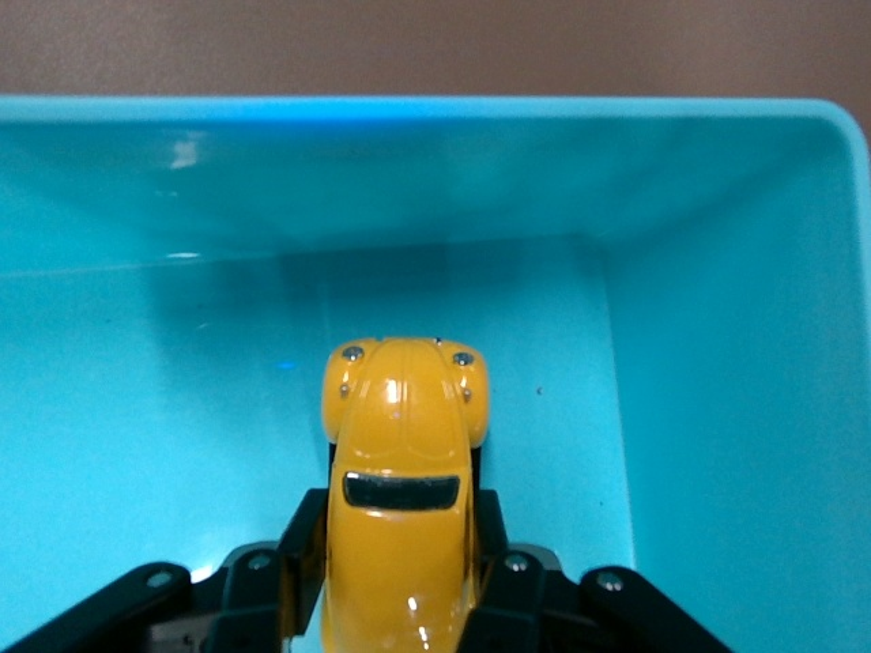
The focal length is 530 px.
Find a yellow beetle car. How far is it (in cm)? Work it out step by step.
Location: (399, 506)
Endpoints: (329, 495), (473, 496)
Span in pixels = √((473 − 329)² + (496 − 495)²) = 144 px
Actual span ≈ 3.9 cm
Distance = focal length × actual span ÷ span in pixels = 530 × 3.9 ÷ 144 = 14.4 cm
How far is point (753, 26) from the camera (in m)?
0.252
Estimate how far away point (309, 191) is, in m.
0.151
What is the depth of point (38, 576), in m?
0.173
